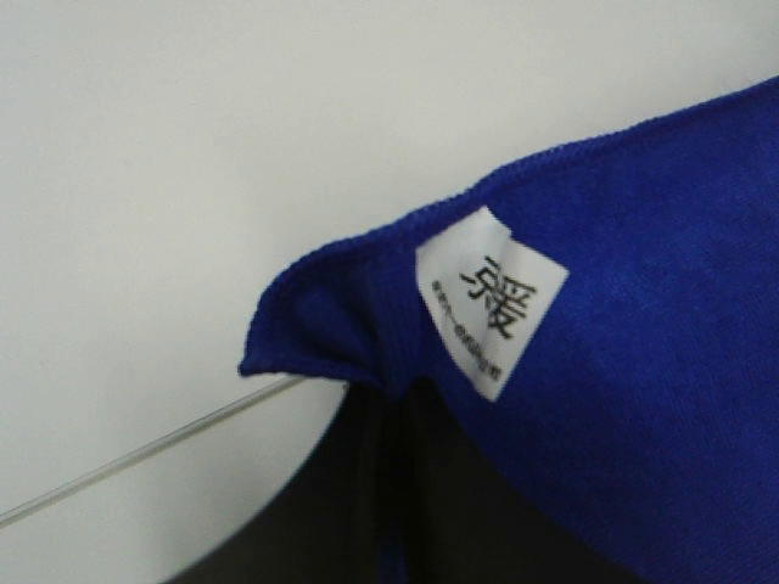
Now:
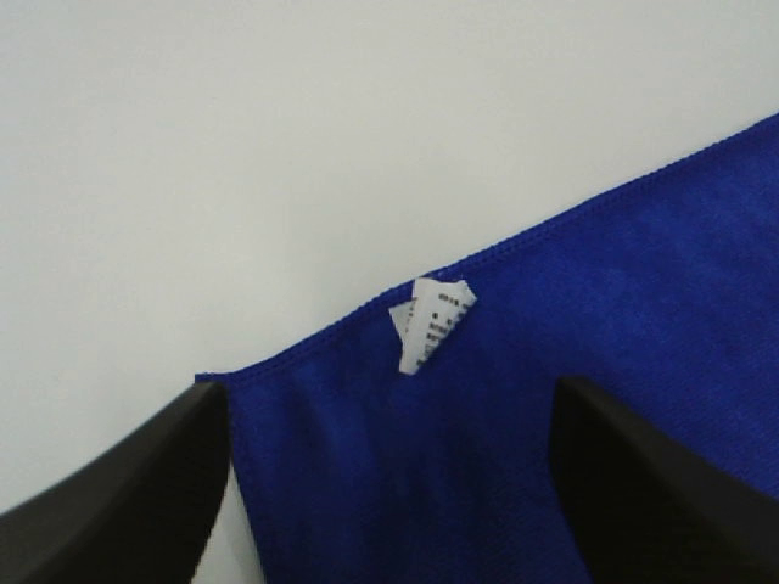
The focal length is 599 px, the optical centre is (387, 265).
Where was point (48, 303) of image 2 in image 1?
[38, 289]
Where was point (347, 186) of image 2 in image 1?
[322, 195]
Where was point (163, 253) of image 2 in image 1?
[149, 248]
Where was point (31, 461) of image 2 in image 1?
[25, 436]
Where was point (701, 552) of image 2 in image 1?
on the gripper
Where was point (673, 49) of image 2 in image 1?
[617, 89]
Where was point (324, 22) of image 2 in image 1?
[305, 33]
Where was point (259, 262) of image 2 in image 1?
[239, 261]
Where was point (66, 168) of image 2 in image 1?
[53, 159]
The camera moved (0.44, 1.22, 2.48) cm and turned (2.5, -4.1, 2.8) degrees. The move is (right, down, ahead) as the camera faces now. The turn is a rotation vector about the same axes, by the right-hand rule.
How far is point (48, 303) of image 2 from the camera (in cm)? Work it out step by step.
In image 1: (38, 289)
Lens distortion: small
Without the rotation = (38, 289) rotated by (-2.5, 4.1, -2.8) degrees = (94, 329)
Shift in x = 94 - 48 = 46 px
Pixels from centre = 94 - 387 = -293 px
Depth = (focal length * move right - pixels from centre * move ahead) / shift = (599 * 0.44 - (-293) * 2.48) / 46 = (263.56 - (-726.64)) / 46 = 990.2 / 46 = 21.5 cm
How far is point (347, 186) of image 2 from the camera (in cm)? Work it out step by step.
In image 1: (322, 195)
Lens distortion: small
Without the rotation = (322, 195) rotated by (-2.5, 4.1, -2.8) degrees = (363, 224)
Shift in y = 224 - 186 = 38 px
Pixels from centre = 224 - 265 = -41 px
Depth = (focal length * move down - pixels from centre * move ahead) / shift = (599 * 1.22 - (-41) * 2.48) / 38 = (730.78 - (-101.68)) / 38 = 832.46 / 38 = 21.9 cm
